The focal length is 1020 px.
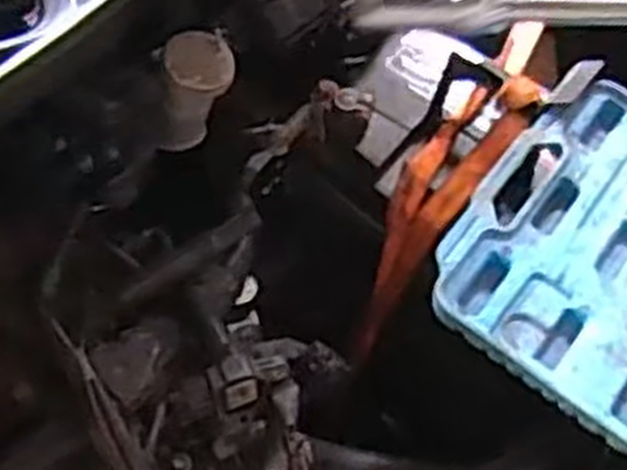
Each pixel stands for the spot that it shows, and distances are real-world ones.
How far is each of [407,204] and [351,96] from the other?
10.0 cm

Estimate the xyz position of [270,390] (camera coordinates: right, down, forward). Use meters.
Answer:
(-0.027, 0.099, 0.656)

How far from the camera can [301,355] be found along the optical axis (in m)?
0.762

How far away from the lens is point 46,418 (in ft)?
2.170

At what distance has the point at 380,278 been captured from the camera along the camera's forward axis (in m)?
0.842

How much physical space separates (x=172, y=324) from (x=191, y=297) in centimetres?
2.6

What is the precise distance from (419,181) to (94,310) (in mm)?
272

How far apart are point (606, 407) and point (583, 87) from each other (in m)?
0.242

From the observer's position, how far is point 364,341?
87.2 centimetres

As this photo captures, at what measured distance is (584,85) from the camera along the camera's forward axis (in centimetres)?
75.1

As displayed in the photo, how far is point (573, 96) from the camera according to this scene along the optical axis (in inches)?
29.49

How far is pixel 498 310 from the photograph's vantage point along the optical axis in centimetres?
67.7

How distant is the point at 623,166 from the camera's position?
0.742m

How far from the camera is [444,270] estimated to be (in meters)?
0.684

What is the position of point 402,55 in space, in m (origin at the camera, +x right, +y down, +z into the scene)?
(0.077, -0.155, 0.864)

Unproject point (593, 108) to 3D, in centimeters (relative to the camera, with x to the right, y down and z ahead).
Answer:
(21.3, -9.7, 76.2)
